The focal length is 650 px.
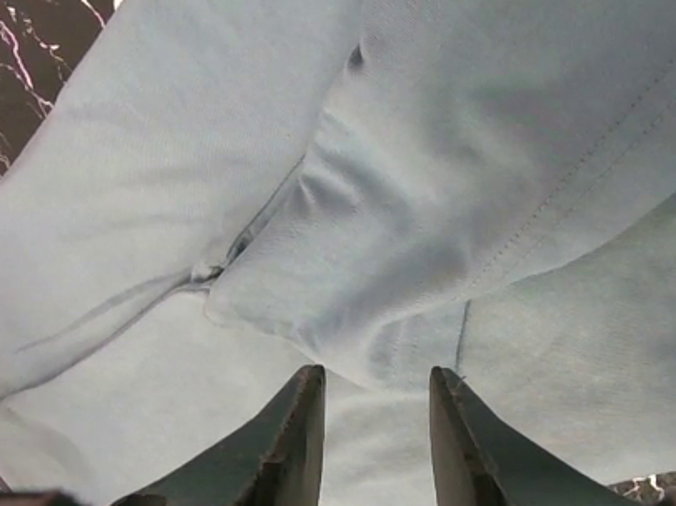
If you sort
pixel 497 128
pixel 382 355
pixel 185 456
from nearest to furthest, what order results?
pixel 497 128, pixel 382 355, pixel 185 456

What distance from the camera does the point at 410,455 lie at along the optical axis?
0.275 meters

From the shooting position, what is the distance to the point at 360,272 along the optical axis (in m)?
0.239

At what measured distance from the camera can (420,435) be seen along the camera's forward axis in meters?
0.268

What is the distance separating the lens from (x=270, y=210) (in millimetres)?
267

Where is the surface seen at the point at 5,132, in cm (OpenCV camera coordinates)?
(-16.7, -6.0, 34.3)

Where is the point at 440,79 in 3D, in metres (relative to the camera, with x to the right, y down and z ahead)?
(0.031, -0.052, 0.198)

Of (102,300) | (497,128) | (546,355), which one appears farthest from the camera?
(102,300)

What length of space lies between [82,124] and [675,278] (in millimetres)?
243

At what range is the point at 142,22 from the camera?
10.06 inches

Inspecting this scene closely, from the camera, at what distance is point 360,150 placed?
22.1 cm

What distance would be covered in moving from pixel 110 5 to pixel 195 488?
23.8 centimetres

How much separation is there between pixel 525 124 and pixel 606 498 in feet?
0.443

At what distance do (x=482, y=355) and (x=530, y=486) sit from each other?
6.54 inches

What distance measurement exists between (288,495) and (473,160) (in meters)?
0.134

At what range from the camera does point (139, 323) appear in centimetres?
34.1

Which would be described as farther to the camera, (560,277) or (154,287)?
(154,287)

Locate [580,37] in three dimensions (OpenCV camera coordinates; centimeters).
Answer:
(6.4, -5.7, 17.1)

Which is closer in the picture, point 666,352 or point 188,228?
point 666,352

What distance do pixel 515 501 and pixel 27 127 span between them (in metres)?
0.325

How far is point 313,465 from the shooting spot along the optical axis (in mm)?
122

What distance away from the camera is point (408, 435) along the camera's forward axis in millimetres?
270

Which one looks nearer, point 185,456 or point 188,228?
point 188,228
